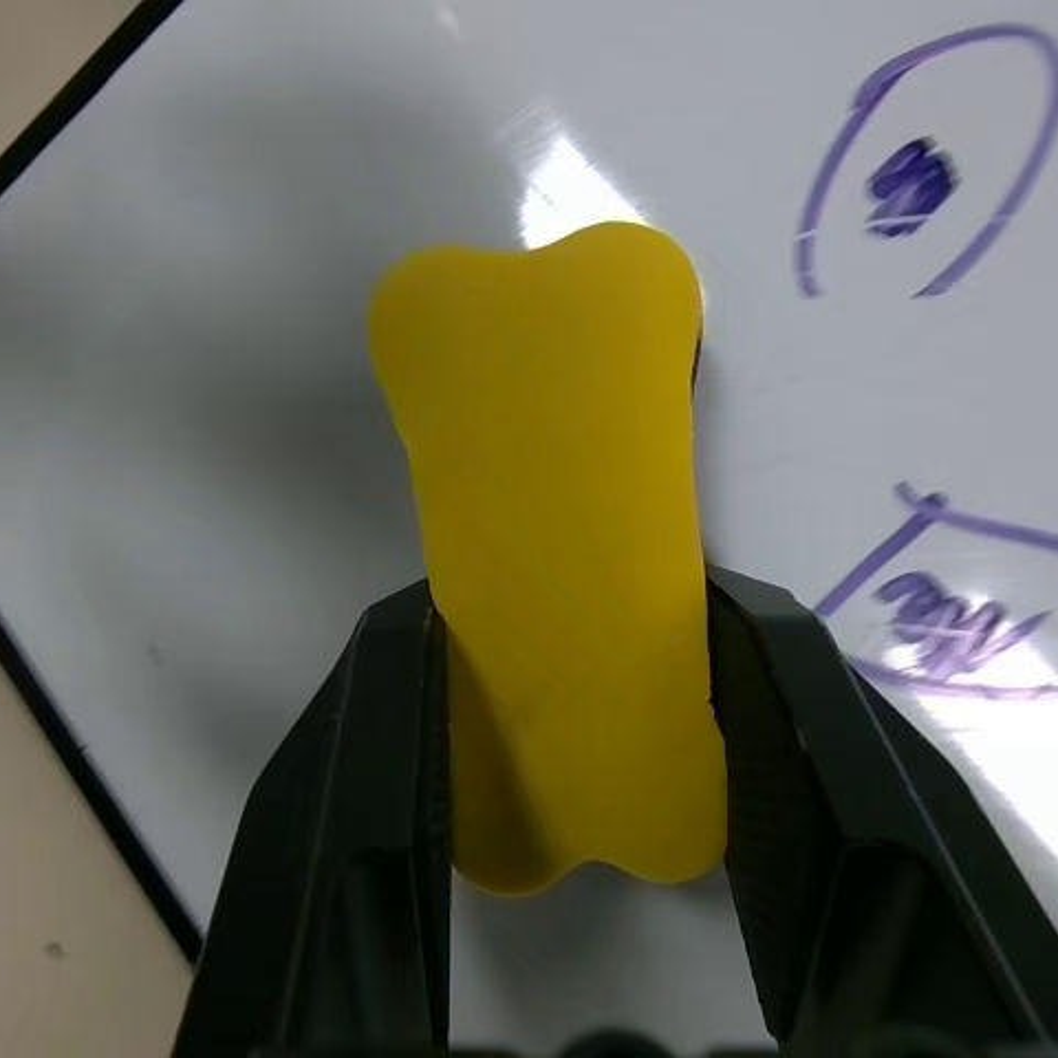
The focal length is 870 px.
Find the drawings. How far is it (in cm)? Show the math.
Location: (924, 179)
Edges: (867, 229), (945, 151)
Apparent size = √((945 - 867)² + (229 - 151)²) = 110 px
Physical size ≈ 1.2 cm
Distance = focal length × physical size / apparent size = 870 × 1.2 / 110 = 9.5 cm
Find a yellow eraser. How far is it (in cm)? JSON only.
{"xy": [549, 508], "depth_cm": 8.4}
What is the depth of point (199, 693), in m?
0.12
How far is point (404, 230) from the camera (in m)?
0.11
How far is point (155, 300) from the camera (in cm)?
12.1
